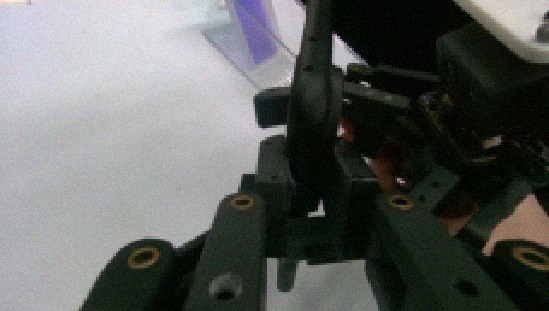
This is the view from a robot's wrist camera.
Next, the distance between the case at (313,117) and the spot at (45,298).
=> 0.21 m.
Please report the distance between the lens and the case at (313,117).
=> 0.08 m.
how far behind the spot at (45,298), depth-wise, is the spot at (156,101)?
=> 0.11 m.
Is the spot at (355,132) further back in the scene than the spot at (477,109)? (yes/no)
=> Yes.
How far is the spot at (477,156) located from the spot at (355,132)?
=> 0.06 m.
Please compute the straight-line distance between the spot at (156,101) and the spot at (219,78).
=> 0.08 m.
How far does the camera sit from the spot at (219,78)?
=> 0.34 m.
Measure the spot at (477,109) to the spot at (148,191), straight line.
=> 0.23 m.
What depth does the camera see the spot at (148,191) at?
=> 0.24 m.
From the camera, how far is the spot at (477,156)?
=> 0.13 m.
